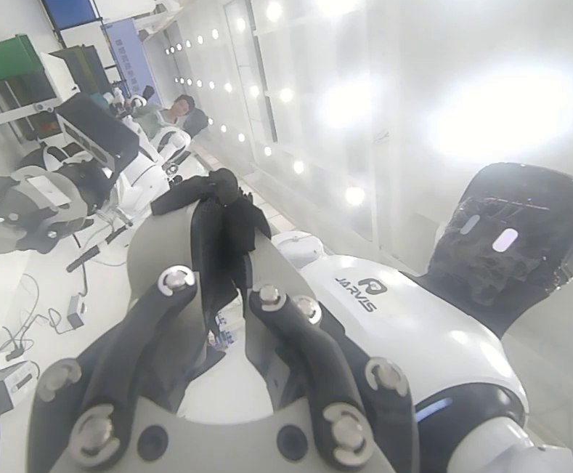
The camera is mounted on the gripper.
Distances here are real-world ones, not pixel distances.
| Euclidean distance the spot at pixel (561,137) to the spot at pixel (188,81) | 9.70 metres. |
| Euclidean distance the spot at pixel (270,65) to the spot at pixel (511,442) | 11.53 metres. |
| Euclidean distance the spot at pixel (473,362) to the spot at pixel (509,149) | 6.78 metres. |
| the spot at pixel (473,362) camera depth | 0.43 metres. |
